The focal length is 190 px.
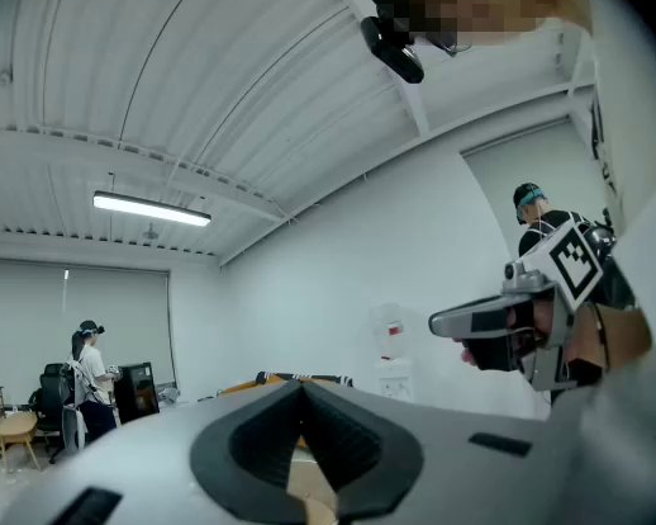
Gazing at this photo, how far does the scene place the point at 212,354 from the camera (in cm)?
297.8

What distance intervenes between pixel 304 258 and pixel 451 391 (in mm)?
2238

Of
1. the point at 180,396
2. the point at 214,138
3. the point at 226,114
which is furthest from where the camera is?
the point at 180,396

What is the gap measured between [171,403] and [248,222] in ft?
10.839

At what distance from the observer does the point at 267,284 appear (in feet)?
9.489

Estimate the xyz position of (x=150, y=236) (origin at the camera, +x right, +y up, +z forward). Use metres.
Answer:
(-2.095, 0.381, 1.725)

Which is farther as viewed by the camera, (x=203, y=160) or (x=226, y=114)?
(x=203, y=160)

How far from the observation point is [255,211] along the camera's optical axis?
228.8 centimetres

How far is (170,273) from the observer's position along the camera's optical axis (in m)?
2.839

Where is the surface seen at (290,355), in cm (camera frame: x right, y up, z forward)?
(-50.3, -130.4, 244.0)

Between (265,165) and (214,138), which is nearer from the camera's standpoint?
(214,138)

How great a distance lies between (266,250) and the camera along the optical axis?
302.6 cm

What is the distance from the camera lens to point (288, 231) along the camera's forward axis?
2.824 metres

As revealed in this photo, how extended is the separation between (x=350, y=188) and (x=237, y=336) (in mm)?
3166

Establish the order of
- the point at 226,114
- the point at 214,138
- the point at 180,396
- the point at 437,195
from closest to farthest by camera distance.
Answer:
1. the point at 226,114
2. the point at 214,138
3. the point at 437,195
4. the point at 180,396

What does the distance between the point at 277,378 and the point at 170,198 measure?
2.804 metres

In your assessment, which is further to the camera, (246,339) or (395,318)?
(246,339)

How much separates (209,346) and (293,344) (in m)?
1.920

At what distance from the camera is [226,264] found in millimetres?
3727

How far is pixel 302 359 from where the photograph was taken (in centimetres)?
233.3

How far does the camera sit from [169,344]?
8.241 ft

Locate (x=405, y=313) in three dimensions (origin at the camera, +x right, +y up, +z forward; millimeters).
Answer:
(769, -485, 1791)

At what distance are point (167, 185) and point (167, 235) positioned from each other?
5.120ft
